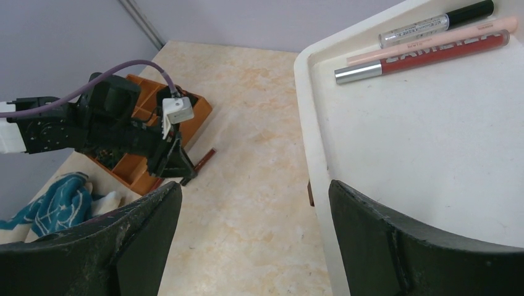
Question: is the robot's hand on the left or right of the black cap at pixel [457, 20] in this shot?
1. right 2. left
Answer: 2.

Question: Can you tell me whether moving the gripper 11 inches forward would bring its fingertips beyond the black cap at pixel [457, 20]?
1. No 2. Yes
Answer: 2.

Question: Would the long pale-pink pencil at pixel [508, 23] need to be moved right to sit directly in line with the unmoving gripper?
1. No 2. Yes
Answer: 1.

